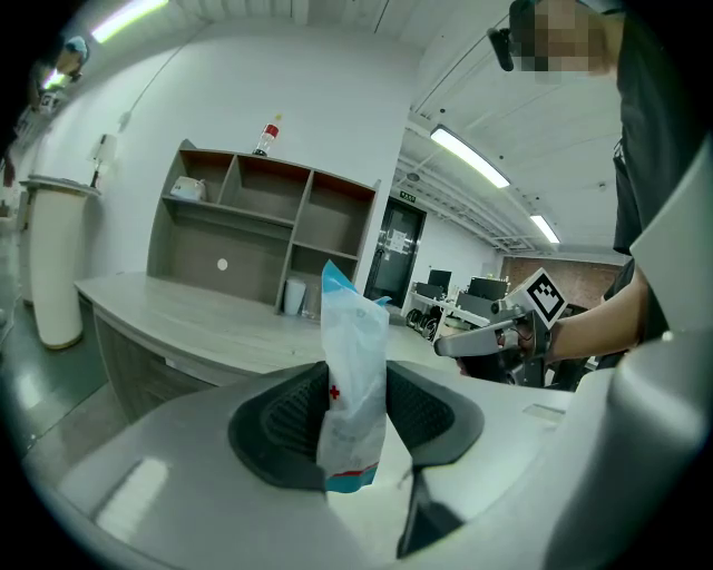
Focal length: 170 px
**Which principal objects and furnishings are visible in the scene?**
Packet, desk with shelves, monitors, door, ceiling lights, person

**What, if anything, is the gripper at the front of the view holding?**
A white and blue plastic packet

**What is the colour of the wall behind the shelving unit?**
The wall behind the shelving unit is white.

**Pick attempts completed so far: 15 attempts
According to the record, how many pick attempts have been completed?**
The record states that 15 attempts have been completed.

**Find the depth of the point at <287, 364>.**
33.3 cm

